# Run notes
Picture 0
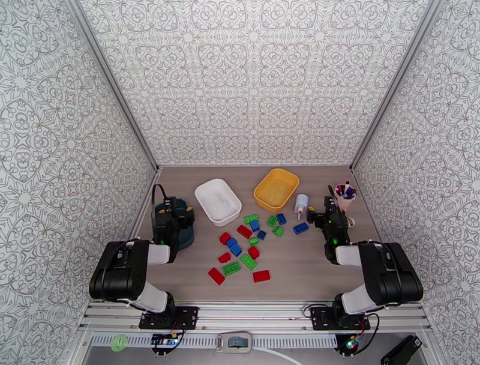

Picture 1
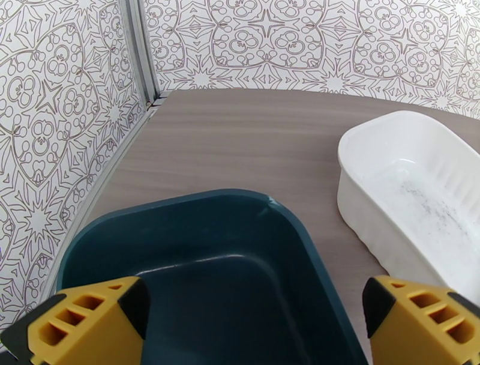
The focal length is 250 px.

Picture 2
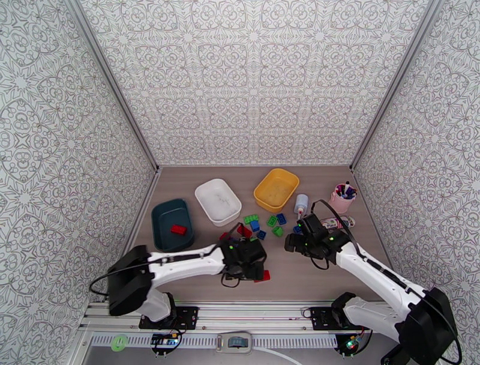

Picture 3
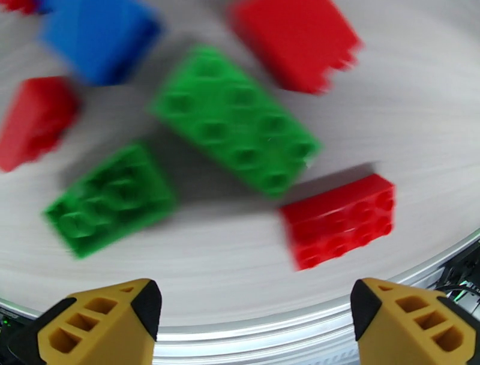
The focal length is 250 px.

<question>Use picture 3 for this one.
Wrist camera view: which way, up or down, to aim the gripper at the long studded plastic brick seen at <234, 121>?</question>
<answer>Up</answer>
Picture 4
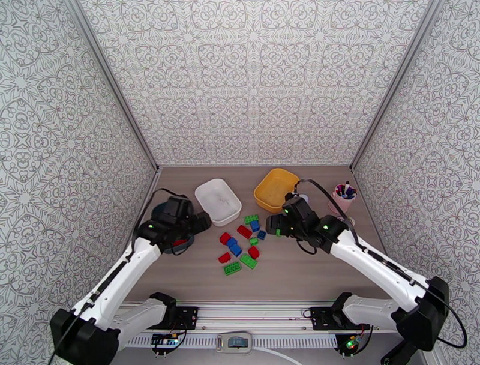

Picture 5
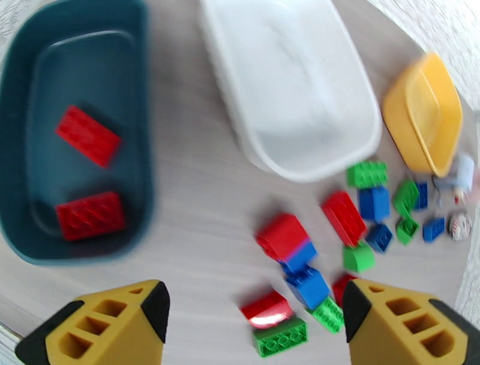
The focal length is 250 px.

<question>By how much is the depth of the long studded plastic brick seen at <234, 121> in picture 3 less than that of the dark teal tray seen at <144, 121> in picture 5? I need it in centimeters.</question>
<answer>8.8 centimetres</answer>
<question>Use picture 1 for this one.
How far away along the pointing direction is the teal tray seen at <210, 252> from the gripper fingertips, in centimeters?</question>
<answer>9.1 centimetres</answer>
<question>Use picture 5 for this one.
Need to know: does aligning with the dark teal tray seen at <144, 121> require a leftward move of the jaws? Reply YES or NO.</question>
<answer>YES</answer>
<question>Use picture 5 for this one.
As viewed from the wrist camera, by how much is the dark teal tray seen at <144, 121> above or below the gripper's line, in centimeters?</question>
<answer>4.0 centimetres up</answer>
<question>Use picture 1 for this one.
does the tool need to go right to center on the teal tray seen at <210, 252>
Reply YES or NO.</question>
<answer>NO</answer>
